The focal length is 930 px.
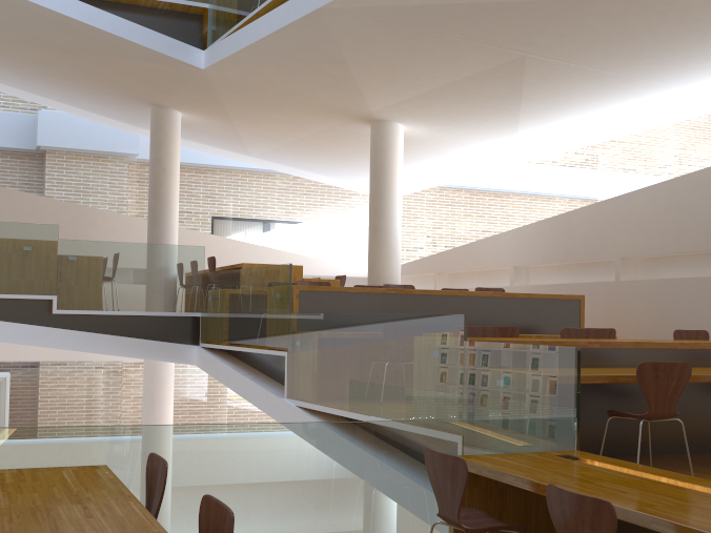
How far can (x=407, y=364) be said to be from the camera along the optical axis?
6.50 m

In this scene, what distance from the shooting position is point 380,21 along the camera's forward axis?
8169 millimetres

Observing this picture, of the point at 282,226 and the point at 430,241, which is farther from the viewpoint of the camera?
the point at 282,226

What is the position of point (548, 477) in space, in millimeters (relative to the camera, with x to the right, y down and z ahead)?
(829, 908, 3978)

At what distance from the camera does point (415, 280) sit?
15.5 m

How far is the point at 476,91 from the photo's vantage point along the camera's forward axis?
10.1 metres

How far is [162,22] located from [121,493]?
27.9ft

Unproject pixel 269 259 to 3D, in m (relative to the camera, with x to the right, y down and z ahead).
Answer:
(-1.44, -0.12, 15.71)

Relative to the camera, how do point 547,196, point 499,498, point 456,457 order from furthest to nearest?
point 547,196 → point 499,498 → point 456,457

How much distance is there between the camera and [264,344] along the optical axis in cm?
891

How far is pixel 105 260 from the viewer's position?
1032 centimetres

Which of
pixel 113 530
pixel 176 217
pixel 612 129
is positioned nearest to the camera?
pixel 113 530

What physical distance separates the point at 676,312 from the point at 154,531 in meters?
7.68

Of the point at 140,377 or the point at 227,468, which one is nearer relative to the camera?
the point at 227,468

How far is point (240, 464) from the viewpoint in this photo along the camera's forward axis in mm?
4332

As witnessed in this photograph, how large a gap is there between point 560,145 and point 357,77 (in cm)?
306

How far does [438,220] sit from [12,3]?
7.00m

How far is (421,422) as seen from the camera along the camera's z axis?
462 cm

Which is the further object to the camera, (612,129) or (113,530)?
(612,129)

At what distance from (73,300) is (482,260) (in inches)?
224

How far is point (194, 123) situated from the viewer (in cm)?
1399

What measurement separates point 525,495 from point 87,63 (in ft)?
30.1

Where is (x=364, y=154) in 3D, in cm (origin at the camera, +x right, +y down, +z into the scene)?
(14, -169, 1408)
